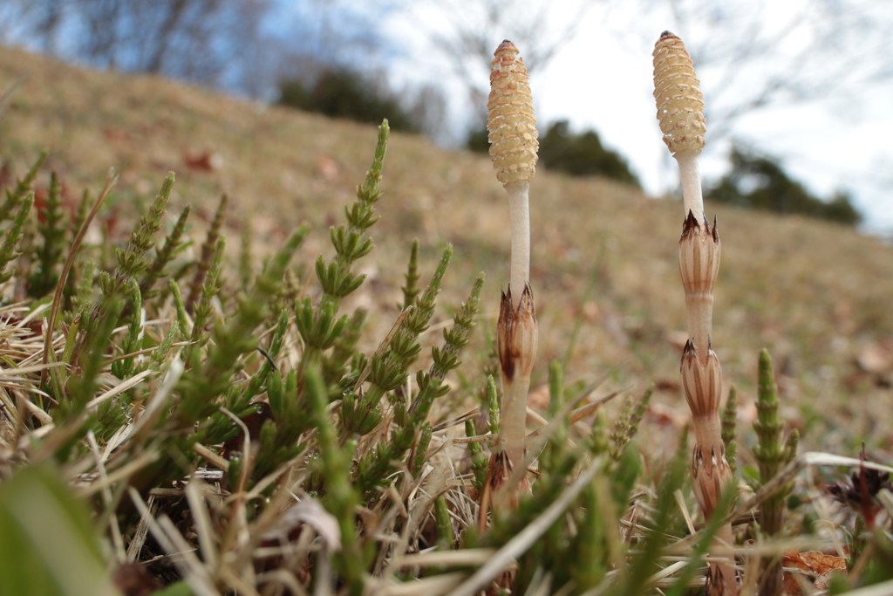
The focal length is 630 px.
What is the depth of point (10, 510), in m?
0.073
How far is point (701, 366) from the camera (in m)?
0.119
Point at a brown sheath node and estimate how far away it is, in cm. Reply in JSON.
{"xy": [517, 334], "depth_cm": 11.9}
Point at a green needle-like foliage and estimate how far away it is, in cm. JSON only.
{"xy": [421, 401], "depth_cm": 12.2}
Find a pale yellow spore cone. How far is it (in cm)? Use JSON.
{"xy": [512, 118], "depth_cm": 11.6}
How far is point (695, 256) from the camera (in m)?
0.121
